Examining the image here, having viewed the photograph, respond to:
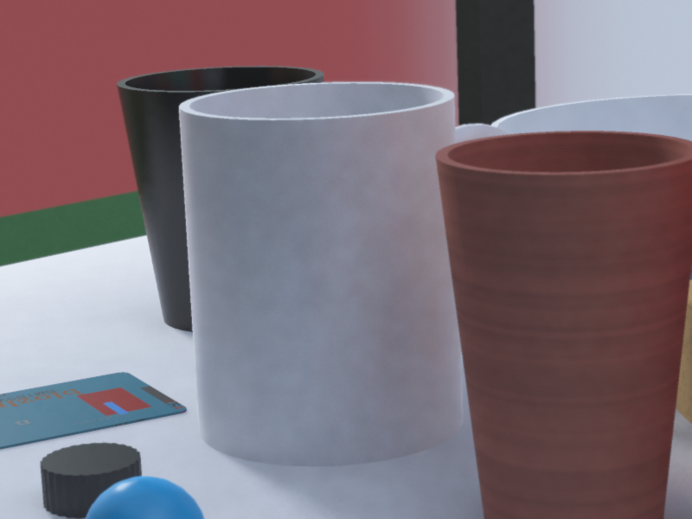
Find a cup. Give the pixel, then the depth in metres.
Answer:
(570, 315), 0.419 metres

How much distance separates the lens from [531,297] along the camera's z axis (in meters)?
0.420

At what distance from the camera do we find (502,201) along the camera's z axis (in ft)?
1.364

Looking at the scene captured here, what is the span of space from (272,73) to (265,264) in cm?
20.9

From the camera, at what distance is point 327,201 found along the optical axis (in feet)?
1.608

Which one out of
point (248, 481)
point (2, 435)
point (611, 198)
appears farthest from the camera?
point (2, 435)

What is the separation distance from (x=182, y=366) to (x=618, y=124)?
303 millimetres

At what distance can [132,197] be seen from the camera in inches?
228.36

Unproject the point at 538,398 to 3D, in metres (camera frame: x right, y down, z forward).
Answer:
(0.047, 0.034, 0.428)

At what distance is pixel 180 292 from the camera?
65.7cm

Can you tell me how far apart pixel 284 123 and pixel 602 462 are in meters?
0.130

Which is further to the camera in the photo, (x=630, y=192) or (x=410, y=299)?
(x=410, y=299)

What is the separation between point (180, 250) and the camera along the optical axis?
0.650m

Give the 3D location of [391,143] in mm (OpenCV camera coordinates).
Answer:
(13, -32, 492)

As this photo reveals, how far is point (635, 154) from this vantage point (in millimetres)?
462

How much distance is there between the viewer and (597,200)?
40.9 centimetres

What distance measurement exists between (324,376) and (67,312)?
0.222m

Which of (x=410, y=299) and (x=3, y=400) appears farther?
(x=3, y=400)
